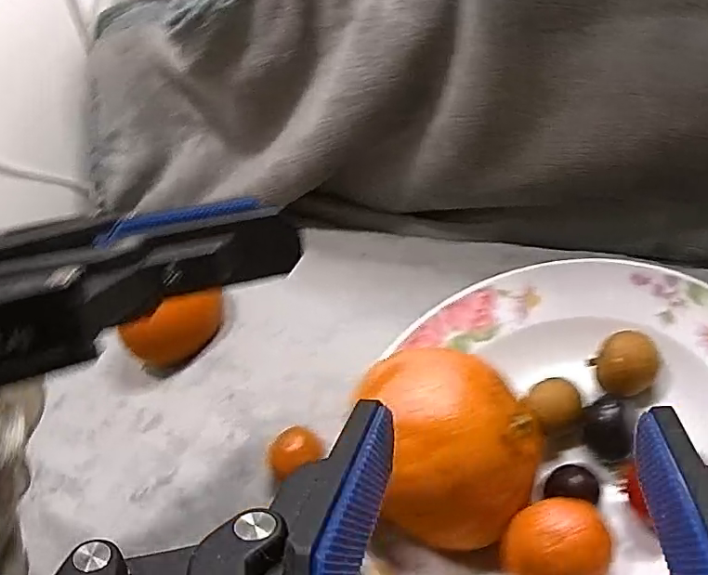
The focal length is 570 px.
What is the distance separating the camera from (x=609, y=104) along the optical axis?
8.97 inches

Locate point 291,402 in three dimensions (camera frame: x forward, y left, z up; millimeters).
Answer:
(298, 35, -60)

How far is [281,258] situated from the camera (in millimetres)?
162

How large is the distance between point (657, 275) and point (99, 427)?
339mm

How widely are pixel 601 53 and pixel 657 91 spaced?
0.098 ft

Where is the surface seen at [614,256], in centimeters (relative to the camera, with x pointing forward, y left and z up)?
(29.1, -14.2, 1.7)

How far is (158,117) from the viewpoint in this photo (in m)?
0.46

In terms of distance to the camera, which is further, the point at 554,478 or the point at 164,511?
the point at 164,511

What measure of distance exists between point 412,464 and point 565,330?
0.11m

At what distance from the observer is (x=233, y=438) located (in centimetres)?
29.4

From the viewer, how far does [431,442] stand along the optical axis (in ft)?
0.56

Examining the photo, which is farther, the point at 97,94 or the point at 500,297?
the point at 97,94

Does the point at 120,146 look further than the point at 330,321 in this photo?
Yes

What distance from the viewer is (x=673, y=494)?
81 mm

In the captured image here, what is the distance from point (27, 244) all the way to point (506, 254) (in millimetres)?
250

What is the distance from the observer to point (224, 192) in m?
0.44

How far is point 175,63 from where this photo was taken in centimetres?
37.2

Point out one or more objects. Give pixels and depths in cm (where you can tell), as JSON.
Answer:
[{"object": "big orange fruit", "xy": [450, 448], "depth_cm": 16.8}, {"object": "red tomato", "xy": [635, 494]}, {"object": "tangerine", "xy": [294, 450]}]
